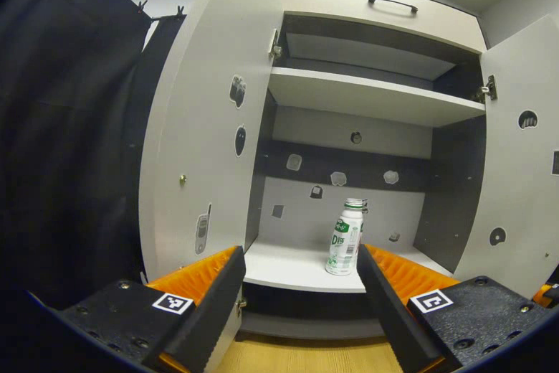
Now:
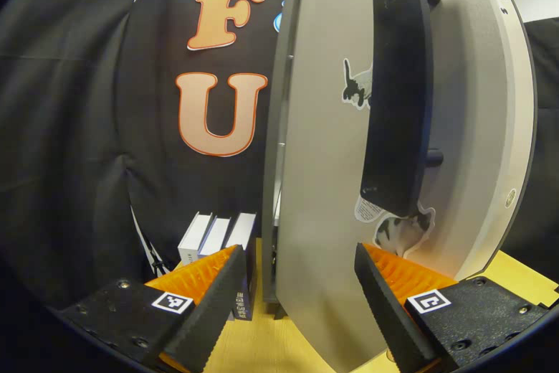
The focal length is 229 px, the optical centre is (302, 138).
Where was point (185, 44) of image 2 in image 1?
hidden
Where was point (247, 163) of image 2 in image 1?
hidden
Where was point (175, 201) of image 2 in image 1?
hidden
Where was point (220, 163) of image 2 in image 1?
hidden
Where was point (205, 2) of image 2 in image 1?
hidden
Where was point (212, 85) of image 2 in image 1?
hidden
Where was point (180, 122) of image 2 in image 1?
hidden
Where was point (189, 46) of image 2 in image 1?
hidden
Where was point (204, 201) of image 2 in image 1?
hidden
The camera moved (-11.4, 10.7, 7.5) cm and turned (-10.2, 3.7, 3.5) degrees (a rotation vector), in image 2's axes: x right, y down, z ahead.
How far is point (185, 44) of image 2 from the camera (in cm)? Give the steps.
In image 1: hidden, so can't triangulate
Depth: about 68.5 cm
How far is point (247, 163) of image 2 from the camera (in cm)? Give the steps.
In image 1: hidden, so can't triangulate
Depth: about 74.0 cm
